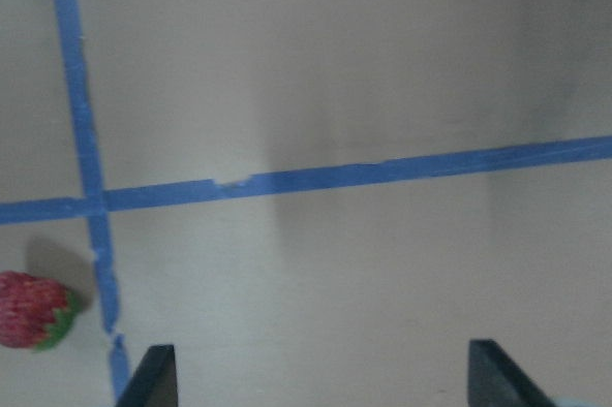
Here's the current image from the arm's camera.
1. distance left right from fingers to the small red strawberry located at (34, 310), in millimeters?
Around 114mm left.
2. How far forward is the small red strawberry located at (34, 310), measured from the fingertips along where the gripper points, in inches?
The small red strawberry located at (34, 310): 1.4in.
